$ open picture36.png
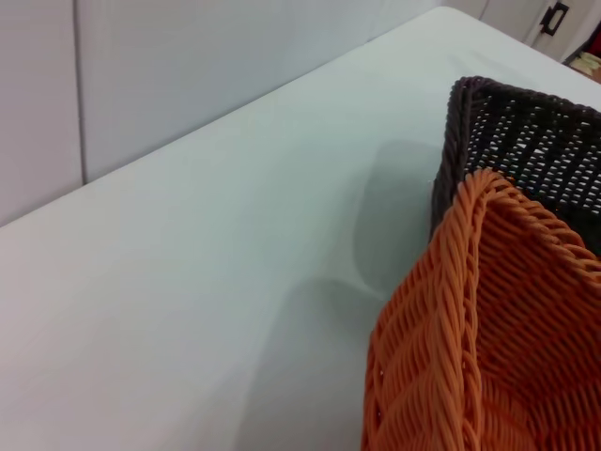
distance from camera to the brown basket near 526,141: 55.4 centimeters
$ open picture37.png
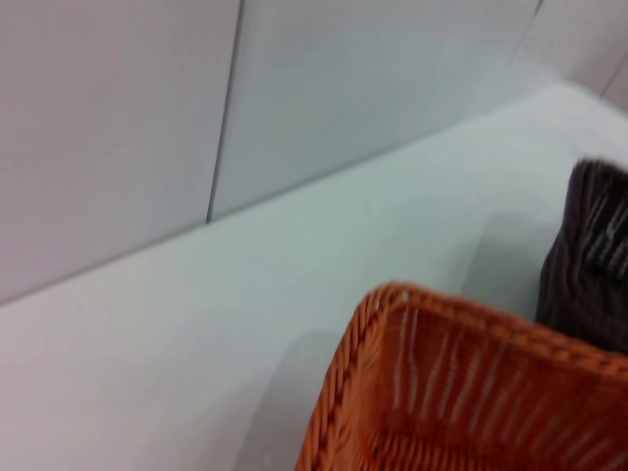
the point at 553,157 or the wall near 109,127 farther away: The point at 553,157
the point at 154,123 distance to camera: 38.2 centimeters
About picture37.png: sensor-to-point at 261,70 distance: 42.4 centimeters
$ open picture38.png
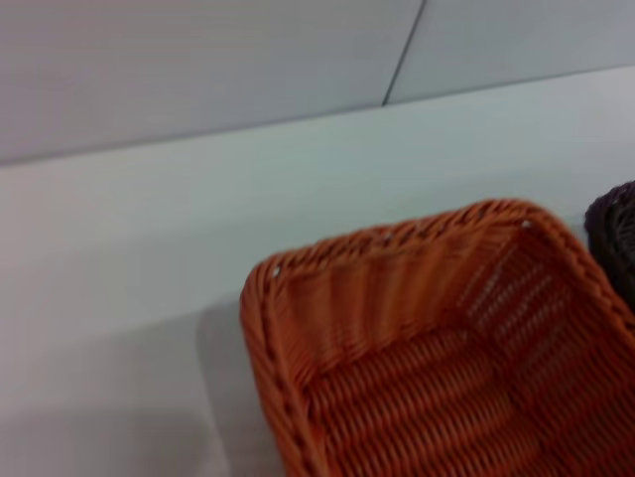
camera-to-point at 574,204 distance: 53.9 centimeters
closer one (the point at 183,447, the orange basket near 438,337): The point at 183,447
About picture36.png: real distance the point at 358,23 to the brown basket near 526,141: 26.1 centimeters
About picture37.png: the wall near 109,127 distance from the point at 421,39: 31.2 centimeters
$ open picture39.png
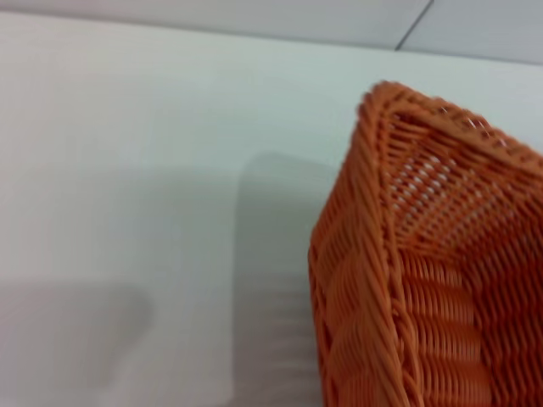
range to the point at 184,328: 30.9 centimeters
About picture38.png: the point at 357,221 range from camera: 46.9 centimeters
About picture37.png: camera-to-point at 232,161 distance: 47.0 centimeters
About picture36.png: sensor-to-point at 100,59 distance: 38.6 centimeters
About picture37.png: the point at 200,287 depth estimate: 45.2 centimeters
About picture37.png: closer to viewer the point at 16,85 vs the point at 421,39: The point at 16,85
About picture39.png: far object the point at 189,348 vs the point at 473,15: The point at 473,15
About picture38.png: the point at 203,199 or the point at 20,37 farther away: The point at 203,199
